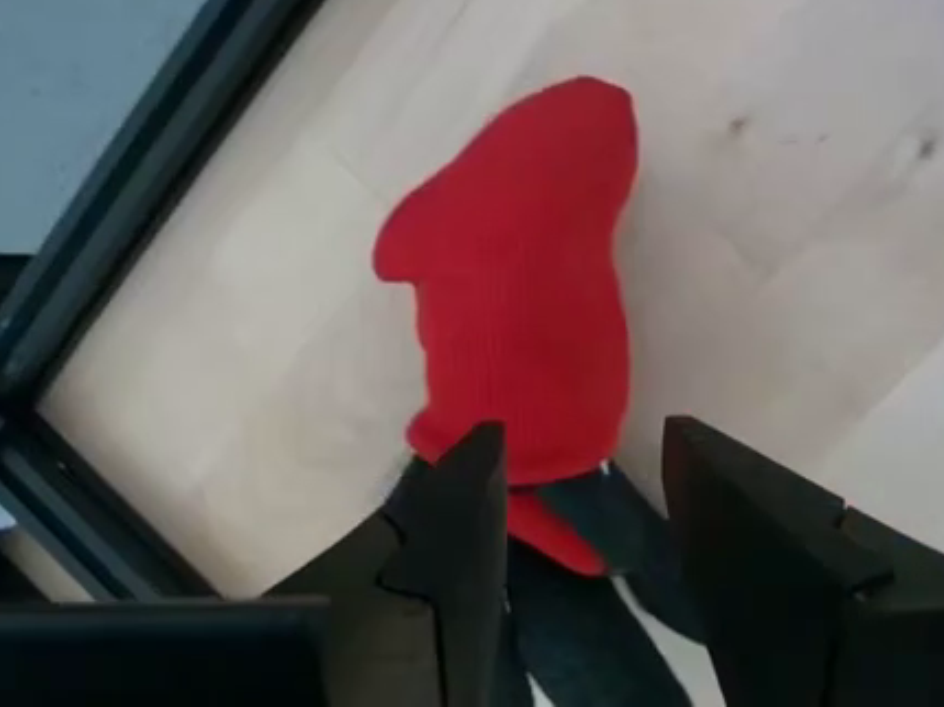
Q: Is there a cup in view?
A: No, there's no cup.
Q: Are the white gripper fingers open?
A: The gripper fingers are open, but they are black, not white.
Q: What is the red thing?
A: It looks like a soft piece of ribbed, knitted fabric, perhaps a sock or glove.
Q: In the gripper frame, what is the left/right and up/down move toward the black frame rail @ 135,203?
A: left 5.1 in, up 0.5 in
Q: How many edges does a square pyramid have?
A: A square pyramid has eight edges.
Q: Teleop check — nudging the hand 2.2 in forward, would it still be short of the black frame rail @ 135,203?
A: yes
